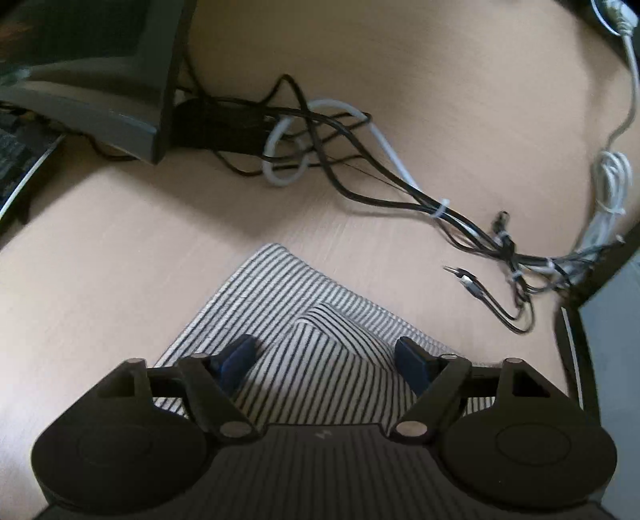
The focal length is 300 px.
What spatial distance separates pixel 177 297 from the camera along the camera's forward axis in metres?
0.171

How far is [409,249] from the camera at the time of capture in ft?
0.887

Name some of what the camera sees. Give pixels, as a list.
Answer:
- cables (400, 188)

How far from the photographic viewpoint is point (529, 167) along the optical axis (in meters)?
0.253

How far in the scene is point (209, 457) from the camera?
4.9 centimetres

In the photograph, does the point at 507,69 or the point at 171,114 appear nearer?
the point at 171,114

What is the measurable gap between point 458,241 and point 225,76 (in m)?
0.321

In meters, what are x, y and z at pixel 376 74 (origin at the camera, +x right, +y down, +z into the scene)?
(0.048, -0.195, 0.244)

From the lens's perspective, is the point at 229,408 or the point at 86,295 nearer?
the point at 229,408

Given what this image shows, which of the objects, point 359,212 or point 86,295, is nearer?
point 86,295

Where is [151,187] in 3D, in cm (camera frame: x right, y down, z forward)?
(-15.4, -7.7, 22.5)

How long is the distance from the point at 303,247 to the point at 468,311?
15.2 centimetres

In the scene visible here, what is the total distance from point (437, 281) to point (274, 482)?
0.786 feet

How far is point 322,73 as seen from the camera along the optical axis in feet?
0.836

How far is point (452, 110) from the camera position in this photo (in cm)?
24.7

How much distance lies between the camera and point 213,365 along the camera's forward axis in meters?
0.097

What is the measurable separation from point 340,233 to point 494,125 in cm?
19.4

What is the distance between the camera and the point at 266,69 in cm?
26.2
